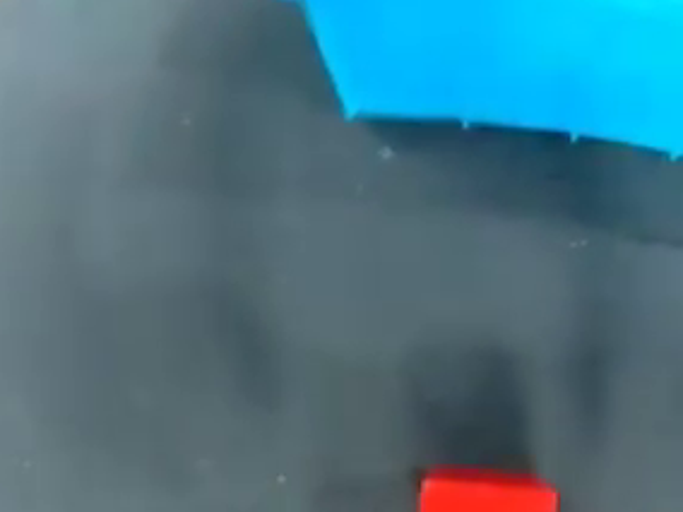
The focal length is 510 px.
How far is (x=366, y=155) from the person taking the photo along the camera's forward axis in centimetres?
15.8

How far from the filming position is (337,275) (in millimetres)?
147

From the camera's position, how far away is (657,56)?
10.0 cm

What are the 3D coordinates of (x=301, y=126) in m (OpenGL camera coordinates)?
(-0.014, 0.044, -0.167)

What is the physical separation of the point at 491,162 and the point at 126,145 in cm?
13.3

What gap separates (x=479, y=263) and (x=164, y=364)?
100 mm

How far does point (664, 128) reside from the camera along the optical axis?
0.13 m

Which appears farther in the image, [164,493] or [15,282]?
[15,282]

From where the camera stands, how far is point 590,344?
4.96 inches

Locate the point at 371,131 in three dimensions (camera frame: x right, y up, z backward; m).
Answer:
(0.009, 0.041, -0.161)

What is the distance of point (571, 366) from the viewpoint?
125mm

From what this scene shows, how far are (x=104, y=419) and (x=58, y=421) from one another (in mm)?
22

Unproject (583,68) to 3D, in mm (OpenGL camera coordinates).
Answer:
(59, 51, -114)

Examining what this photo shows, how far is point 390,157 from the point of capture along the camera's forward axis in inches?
6.13

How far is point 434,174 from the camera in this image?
0.495 ft

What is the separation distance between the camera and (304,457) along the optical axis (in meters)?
0.13

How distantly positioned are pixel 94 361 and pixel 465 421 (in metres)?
0.12

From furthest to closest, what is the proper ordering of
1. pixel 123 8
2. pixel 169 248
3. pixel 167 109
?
pixel 123 8
pixel 167 109
pixel 169 248

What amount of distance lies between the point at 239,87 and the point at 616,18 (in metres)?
0.13

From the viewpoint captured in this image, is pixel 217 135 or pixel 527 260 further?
pixel 217 135

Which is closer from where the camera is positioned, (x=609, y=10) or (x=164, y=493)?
(x=609, y=10)

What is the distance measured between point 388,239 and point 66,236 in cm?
12.2

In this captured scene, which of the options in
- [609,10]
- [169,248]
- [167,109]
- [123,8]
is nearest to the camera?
[609,10]
